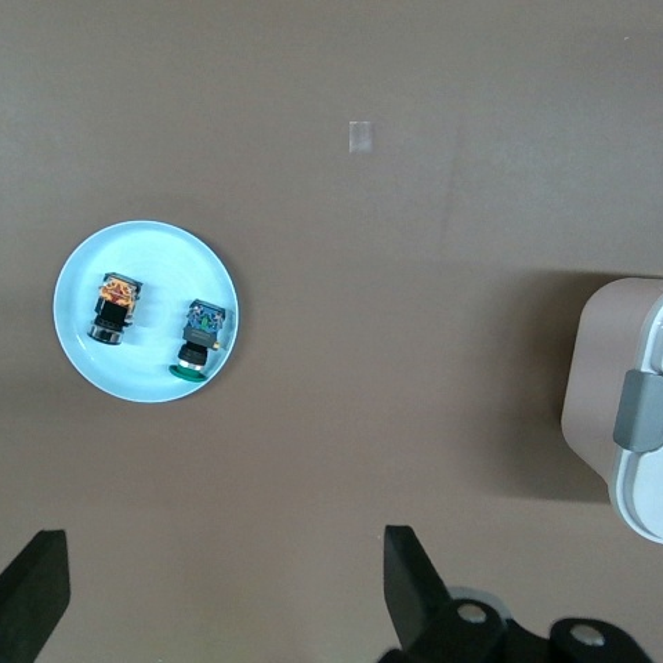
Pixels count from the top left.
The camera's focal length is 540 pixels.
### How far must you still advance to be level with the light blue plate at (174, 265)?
39 centimeters

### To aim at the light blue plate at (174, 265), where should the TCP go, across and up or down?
Left 8 centimeters, up 10 centimeters

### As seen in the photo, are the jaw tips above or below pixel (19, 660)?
Above

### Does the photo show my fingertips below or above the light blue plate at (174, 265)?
Below

